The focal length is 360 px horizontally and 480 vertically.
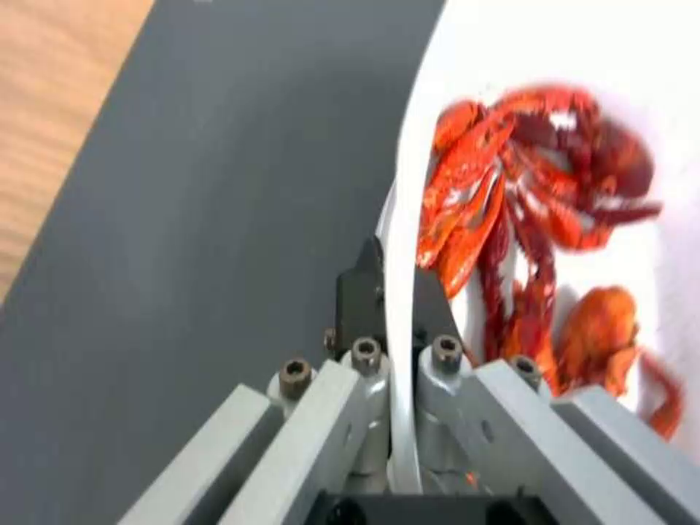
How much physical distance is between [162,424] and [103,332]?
42 millimetres

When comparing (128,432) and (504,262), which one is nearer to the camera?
(128,432)

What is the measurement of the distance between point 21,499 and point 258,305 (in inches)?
4.18

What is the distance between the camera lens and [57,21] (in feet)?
0.655

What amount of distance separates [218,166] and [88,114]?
70 millimetres

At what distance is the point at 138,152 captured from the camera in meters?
0.188

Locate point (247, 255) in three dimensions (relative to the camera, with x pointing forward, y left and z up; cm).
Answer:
(18.7, 5.3, 0.3)

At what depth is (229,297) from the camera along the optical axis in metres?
0.178

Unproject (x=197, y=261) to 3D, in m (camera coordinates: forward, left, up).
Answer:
(0.179, 0.077, 0.001)

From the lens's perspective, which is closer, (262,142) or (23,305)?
(23,305)

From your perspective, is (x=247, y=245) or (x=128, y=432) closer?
(x=128, y=432)

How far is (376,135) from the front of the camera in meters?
0.231

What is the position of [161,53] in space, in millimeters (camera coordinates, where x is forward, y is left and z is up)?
(208, 111, 93)

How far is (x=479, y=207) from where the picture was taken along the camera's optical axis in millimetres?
178

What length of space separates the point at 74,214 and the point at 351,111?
0.158 m

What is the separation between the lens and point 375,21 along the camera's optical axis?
0.263 meters

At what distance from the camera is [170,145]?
0.193 metres

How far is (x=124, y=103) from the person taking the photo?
19.3 cm

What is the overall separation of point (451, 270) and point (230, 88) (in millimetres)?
152

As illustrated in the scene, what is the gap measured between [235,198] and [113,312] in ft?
0.234

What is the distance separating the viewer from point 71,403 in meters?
0.149
